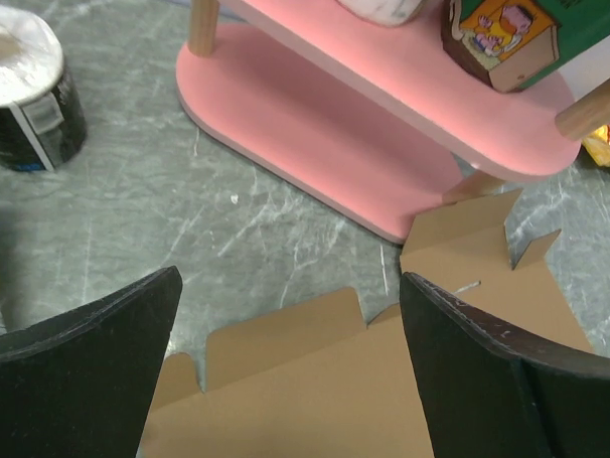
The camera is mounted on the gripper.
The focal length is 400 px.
Query: depth of point (504, 373)
Measure in centimetres.
Result: 7.1
Query: farther from camera: point (339, 298) than point (511, 371)? Answer yes or no.
Result: yes
Query: Depth estimate for point (601, 4), please. Measure in centimetres.
Result: 25.8
Query: What is the depth value of point (444, 223)? Measure in centimetres.
Result: 45.5
Query: What distance is point (97, 147) from the camera at? Measure in centimetres.
Result: 40.8
Query: Depth to point (470, 77), please. Measure in centimetres.
Result: 33.9
